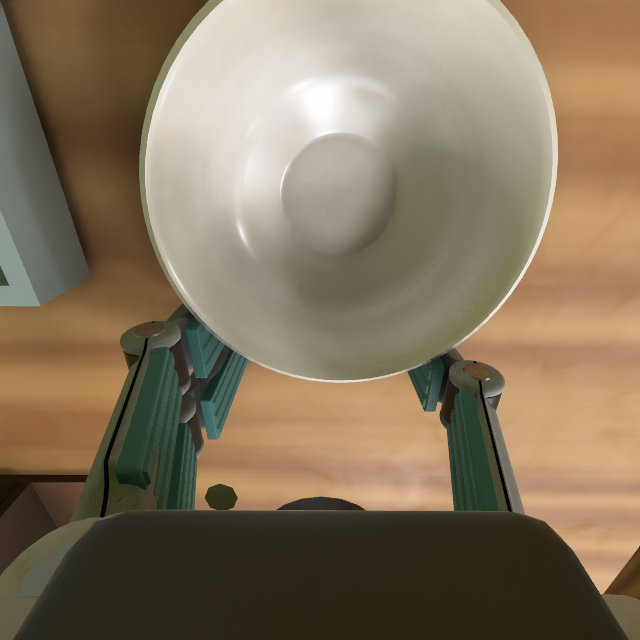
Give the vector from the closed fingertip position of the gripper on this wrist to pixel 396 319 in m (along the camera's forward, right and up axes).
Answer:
(-0.016, 0.027, 0.007)

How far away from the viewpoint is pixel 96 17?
0.100 metres

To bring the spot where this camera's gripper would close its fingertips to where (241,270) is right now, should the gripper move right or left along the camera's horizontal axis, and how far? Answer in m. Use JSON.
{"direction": "left", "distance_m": 0.026}

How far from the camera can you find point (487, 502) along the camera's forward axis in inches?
2.46

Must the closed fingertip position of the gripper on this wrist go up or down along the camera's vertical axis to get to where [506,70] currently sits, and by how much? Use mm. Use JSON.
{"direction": "up", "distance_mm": 60}

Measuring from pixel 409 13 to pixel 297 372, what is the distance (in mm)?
92

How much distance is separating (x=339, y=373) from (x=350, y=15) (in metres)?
0.090

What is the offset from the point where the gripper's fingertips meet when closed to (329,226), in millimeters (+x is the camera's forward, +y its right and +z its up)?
(-11, 4, 41)

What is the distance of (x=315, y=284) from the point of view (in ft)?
0.414

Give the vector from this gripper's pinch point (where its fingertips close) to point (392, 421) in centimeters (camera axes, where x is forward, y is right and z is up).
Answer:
(4.2, 3.8, -4.5)

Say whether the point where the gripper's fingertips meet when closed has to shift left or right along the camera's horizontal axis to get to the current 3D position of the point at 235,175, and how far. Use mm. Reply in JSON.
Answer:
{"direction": "left", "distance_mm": 26}

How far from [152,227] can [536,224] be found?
0.311ft

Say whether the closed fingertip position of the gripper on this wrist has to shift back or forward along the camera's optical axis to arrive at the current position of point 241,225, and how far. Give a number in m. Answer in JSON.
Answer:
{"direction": "back", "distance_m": 0.019}

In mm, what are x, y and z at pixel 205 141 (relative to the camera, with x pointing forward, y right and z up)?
(91, -31, 48)

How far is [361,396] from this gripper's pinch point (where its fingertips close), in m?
0.051

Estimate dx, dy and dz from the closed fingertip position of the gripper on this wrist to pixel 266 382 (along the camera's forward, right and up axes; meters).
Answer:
(0.030, -0.026, -0.023)

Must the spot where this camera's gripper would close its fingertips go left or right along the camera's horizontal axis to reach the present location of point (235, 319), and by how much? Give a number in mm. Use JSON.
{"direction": "left", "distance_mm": 26}

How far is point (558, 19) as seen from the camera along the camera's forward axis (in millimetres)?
101

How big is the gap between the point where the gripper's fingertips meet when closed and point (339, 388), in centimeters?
4.3

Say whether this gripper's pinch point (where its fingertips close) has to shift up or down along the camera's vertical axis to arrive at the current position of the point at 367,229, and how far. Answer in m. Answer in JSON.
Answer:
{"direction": "up", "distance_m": 0.040}
